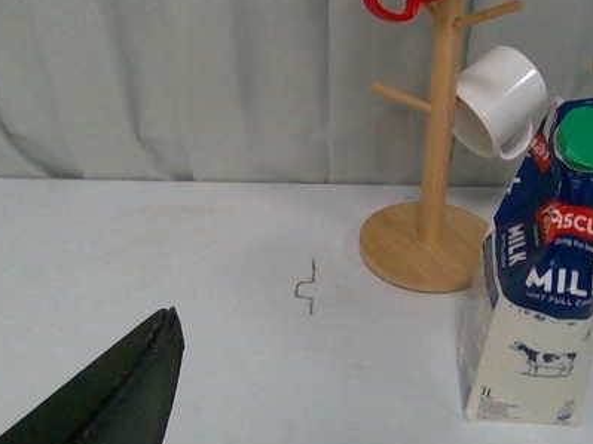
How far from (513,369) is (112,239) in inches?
15.17

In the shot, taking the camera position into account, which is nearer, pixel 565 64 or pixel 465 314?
pixel 465 314

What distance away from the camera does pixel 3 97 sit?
0.597 m

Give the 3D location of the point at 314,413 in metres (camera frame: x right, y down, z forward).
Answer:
(0.013, 0.126, 0.399)

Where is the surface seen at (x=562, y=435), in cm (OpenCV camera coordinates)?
(17.1, 13.8, 37.1)

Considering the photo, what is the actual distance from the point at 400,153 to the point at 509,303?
0.302 m

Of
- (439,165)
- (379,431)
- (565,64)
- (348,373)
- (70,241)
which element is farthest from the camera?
(70,241)

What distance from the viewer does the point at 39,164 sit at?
0.658 m

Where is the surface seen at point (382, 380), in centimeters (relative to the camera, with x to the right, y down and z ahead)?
(6.1, 11.1, 41.7)

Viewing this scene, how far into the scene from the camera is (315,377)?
423mm

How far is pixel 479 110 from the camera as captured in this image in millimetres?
441

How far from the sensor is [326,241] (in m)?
0.556

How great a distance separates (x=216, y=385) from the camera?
1.392ft

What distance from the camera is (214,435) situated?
0.390m

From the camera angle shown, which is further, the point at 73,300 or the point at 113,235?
the point at 113,235

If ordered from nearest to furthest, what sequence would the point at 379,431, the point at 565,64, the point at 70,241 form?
the point at 379,431 → the point at 565,64 → the point at 70,241

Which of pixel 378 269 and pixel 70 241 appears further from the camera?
pixel 70 241

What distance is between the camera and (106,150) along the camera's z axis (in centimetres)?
62.4

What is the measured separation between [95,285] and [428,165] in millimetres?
296

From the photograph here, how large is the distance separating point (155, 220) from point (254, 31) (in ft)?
0.683

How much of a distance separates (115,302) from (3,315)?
0.084 m

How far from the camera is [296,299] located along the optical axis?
1.616 feet

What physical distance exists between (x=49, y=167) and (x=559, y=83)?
52.8 cm
